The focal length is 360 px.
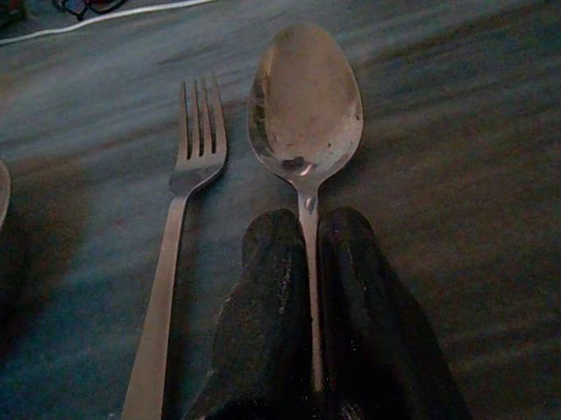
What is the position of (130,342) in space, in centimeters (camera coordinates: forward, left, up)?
(9.9, 4.2, -4.0)

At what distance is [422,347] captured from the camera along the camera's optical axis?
60 millimetres

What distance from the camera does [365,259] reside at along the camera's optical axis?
0.07 meters

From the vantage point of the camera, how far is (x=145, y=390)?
8.6cm

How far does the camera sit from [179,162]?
145 mm

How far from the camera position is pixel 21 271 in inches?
5.12

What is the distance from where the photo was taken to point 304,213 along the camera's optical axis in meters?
0.11

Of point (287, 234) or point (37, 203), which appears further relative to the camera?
point (37, 203)

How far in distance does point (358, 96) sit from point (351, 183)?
0.125ft

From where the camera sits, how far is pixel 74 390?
0.311 ft

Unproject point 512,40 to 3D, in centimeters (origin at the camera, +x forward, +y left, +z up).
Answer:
(14.9, -9.9, 6.8)

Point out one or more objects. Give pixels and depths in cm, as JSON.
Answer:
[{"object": "spoon", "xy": [305, 113], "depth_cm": 13.1}]

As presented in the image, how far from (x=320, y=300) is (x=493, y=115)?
96 mm

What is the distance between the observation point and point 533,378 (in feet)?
0.24

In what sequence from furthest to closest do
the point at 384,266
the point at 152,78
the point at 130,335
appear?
the point at 152,78 → the point at 130,335 → the point at 384,266

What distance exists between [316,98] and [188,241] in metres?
0.07

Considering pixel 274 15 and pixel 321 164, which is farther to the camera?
pixel 274 15

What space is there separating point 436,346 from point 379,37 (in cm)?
15.5
